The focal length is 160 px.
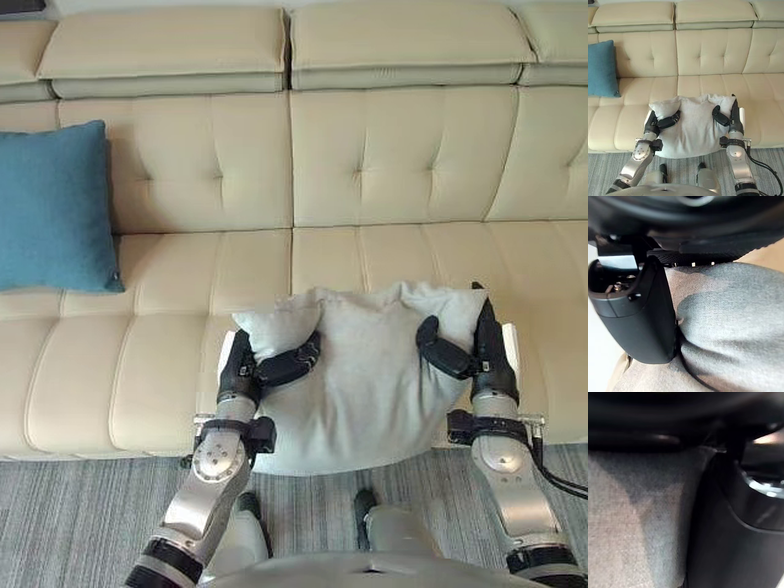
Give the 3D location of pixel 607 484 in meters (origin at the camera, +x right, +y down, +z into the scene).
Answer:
(-0.028, -0.002, 0.055)

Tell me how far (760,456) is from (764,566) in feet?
0.125

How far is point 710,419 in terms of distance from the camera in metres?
0.050

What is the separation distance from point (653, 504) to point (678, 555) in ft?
0.086

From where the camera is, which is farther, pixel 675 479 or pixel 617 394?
pixel 675 479

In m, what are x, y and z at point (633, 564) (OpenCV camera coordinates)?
(-0.020, 0.029, 0.058)

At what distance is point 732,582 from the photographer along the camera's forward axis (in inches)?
2.41

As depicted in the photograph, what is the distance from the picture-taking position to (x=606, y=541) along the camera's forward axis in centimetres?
5.3

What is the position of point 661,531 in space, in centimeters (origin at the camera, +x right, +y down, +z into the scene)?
(-1.0, 1.6, 6.2)

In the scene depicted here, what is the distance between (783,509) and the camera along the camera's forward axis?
0.052 meters

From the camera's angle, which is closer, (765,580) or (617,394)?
(617,394)

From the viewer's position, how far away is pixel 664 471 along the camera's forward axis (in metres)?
0.063

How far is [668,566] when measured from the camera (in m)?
0.066

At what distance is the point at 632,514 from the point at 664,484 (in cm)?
1.7

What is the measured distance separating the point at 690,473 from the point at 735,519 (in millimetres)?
25

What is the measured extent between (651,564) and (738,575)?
0.108 feet

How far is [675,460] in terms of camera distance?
0.214ft

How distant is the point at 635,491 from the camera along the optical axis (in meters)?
0.059

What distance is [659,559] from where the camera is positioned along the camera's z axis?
0.063 metres
